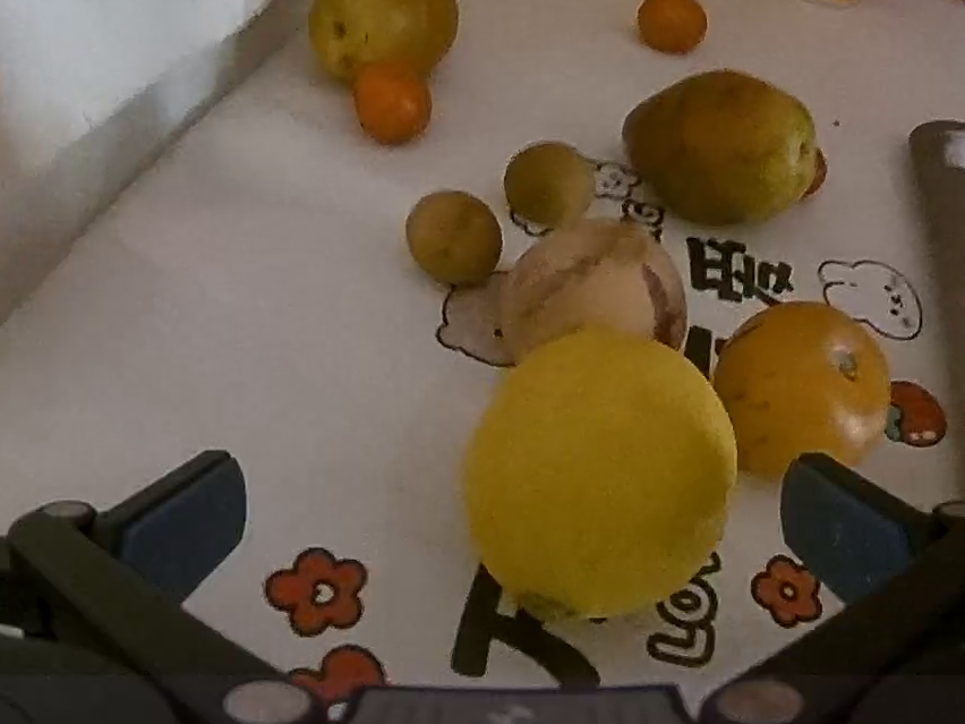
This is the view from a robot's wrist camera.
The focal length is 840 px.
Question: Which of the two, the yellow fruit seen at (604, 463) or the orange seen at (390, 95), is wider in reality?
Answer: The yellow fruit

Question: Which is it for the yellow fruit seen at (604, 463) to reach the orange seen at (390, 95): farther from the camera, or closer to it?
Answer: Farther

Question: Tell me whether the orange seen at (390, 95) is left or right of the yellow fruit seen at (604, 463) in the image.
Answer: Left

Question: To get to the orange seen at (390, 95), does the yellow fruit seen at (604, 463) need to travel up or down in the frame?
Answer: Up

